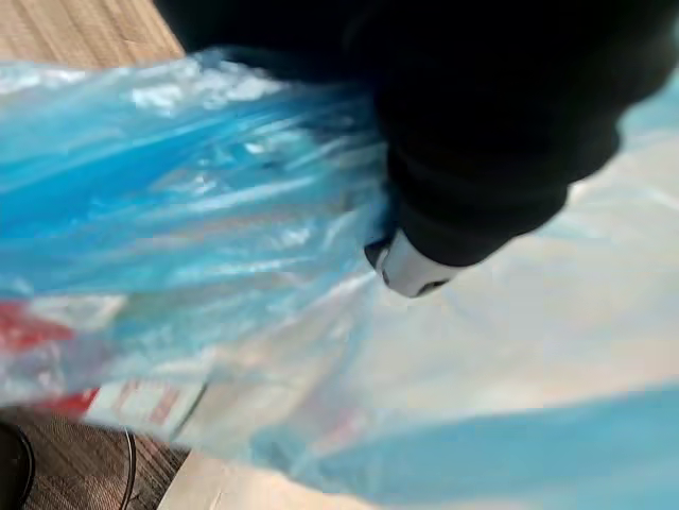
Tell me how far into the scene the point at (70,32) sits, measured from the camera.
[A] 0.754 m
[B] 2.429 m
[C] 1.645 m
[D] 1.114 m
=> [A] 0.754 m
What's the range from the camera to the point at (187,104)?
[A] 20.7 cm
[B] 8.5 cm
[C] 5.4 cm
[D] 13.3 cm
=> [B] 8.5 cm
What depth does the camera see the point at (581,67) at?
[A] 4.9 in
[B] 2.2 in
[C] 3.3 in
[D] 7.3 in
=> [C] 3.3 in
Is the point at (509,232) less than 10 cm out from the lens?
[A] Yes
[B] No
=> [A] Yes
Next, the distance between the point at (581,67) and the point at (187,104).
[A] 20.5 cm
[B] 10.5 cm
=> [B] 10.5 cm
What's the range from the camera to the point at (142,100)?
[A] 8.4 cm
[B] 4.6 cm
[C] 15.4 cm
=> [A] 8.4 cm
